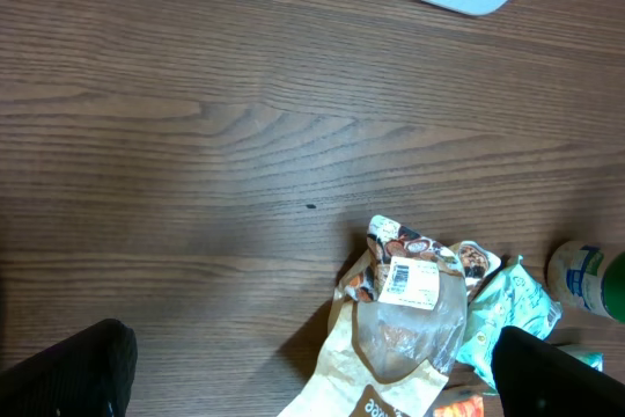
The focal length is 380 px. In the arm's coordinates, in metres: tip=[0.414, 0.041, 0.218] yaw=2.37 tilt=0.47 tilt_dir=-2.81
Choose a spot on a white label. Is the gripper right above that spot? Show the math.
White label: at (411, 284)
Where the gripper would land: (249, 239)
Offset right in the picture: about 0.121 m
Offset up in the picture: about -0.031 m
Picture right, in the arm's axes = (cos(yaw), sin(yaw)) = (cos(2.37), sin(2.37)) = (-0.717, 0.697)
Picture up, in the arm's axes = (-sin(yaw), cos(yaw)) = (-0.697, -0.717)
Move = offset right * picture right + offset up * picture up = 0.121 * (-0.717, 0.697) + (-0.031) * (-0.697, -0.717) = (-0.065, 0.107) m
New position = tip + move = (0.414, 0.041) + (-0.065, 0.107) = (0.349, 0.148) m
Length of the move = sqrt((-0.065)^2 + 0.107^2) = 0.125 m
Lined up (within 0.02 m)? 0.125 >= 0.02, so no
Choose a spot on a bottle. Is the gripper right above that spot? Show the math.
Bottle: at (615, 282)
Where the gripper would land: (249, 239)
Offset right in the picture: about 0.298 m
Offset up in the picture: about -0.034 m
Picture right, in the arm's axes = (cos(yaw), sin(yaw)) = (cos(2.37), sin(2.37)) = (-0.717, 0.697)
Picture up, in the arm's axes = (-sin(yaw), cos(yaw)) = (-0.697, -0.717)
Move = offset right * picture right + offset up * picture up = 0.298 * (-0.717, 0.697) + (-0.034) * (-0.697, -0.717) = (-0.190, 0.232) m
New position = tip + move = (0.414, 0.041) + (-0.190, 0.232) = (0.224, 0.273) m
Length of the move = sqrt((-0.190)^2 + 0.232^2) = 0.300 m
Lined up (within 0.02 m)? 0.300 >= 0.02, so no
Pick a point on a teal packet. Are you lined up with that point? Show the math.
Teal packet: at (514, 302)
Where the gripper would land: (249, 239)
Offset right in the picture: about 0.242 m
Offset up in the picture: about -0.061 m
Picture right, in the arm's axes = (cos(yaw), sin(yaw)) = (cos(2.37), sin(2.37)) = (-0.717, 0.697)
Picture up, in the arm's axes = (-sin(yaw), cos(yaw)) = (-0.697, -0.717)
Move = offset right * picture right + offset up * picture up = 0.242 * (-0.717, 0.697) + (-0.061) * (-0.697, -0.717) = (-0.131, 0.212) m
New position = tip + move = (0.414, 0.041) + (-0.131, 0.212) = (0.283, 0.253) m
Length of the move = sqrt((-0.131)^2 + 0.212^2) = 0.249 m
Lined up (within 0.02 m)? 0.249 >= 0.02, so no
